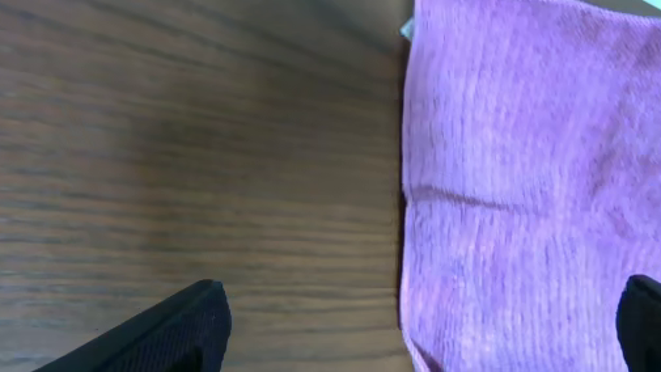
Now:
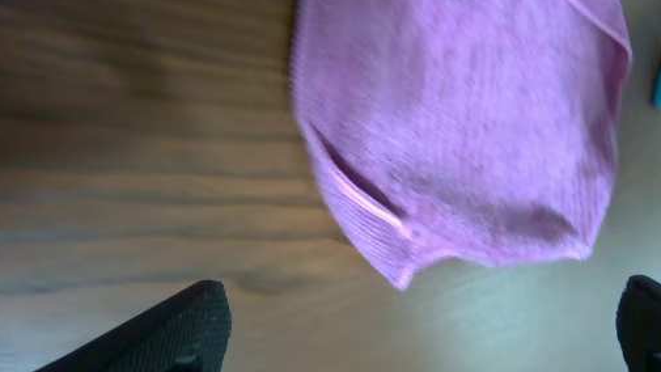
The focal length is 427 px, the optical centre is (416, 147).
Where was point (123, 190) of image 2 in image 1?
out of view
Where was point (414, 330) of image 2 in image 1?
out of view
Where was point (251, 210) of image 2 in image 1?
out of view
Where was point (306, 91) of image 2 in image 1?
[410, 316]
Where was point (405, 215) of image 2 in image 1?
out of view
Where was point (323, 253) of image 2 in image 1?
out of view
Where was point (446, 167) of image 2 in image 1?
[537, 364]
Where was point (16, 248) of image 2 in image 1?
out of view
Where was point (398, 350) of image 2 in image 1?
out of view
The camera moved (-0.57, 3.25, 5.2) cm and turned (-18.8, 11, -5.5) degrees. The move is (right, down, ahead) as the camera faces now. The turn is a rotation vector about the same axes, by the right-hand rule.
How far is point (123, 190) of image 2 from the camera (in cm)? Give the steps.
Match in image 1: out of view, so can't triangulate
Depth by eye ≈ 13.2 cm
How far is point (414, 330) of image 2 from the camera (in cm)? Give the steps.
Match in image 1: out of view, so can't triangulate
Depth by eye ≈ 23.1 cm
